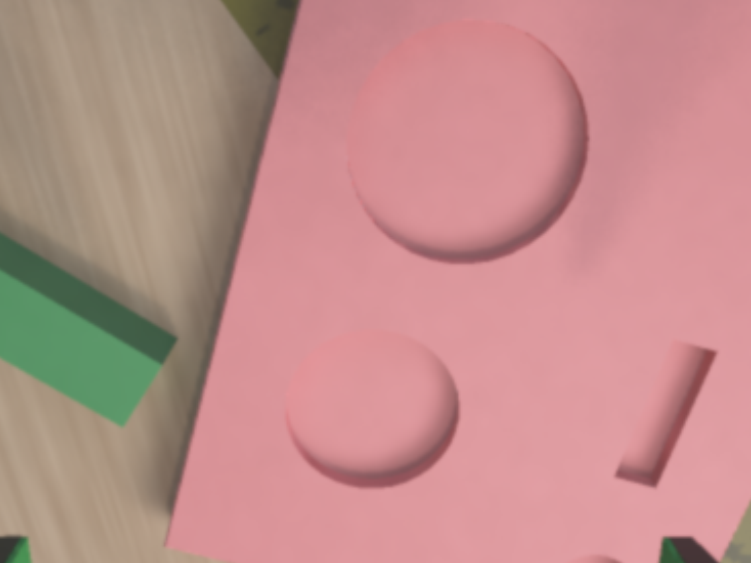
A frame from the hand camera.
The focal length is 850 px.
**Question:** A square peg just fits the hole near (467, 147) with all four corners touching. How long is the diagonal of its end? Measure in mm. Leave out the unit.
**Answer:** 40

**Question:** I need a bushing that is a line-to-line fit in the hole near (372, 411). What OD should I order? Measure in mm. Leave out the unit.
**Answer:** 32

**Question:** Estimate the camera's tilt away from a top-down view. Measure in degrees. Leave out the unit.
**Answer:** 16

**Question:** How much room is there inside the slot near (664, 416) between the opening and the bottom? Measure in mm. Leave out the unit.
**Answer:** 4

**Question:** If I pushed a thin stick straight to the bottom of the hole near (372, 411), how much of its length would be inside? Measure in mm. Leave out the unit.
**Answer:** 4

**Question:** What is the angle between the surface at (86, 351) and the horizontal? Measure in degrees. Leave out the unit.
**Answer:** 0

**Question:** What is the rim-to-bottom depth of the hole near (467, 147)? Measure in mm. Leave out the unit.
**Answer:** 3

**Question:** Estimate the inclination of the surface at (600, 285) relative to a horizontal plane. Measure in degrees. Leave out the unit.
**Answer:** 0

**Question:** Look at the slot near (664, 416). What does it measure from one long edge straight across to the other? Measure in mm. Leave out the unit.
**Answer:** 8

